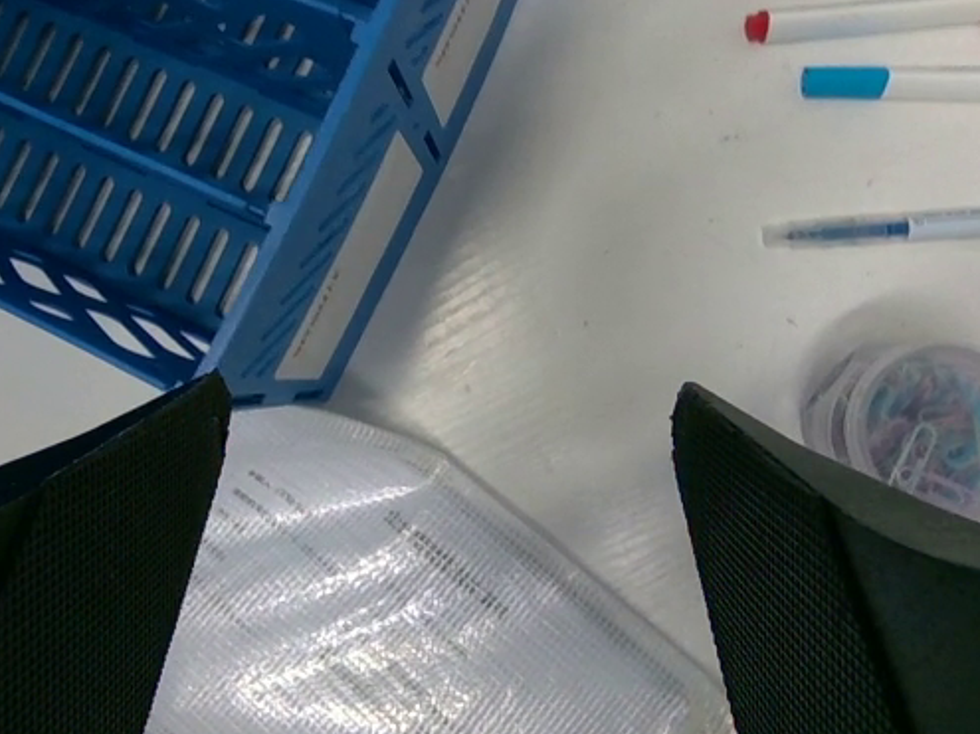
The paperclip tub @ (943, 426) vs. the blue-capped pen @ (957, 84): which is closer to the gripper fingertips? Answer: The paperclip tub
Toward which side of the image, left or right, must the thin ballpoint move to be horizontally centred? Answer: Left
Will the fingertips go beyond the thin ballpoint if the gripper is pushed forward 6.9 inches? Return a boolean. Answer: True
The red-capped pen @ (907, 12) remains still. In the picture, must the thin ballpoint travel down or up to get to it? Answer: Up
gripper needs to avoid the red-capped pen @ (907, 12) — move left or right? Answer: Left
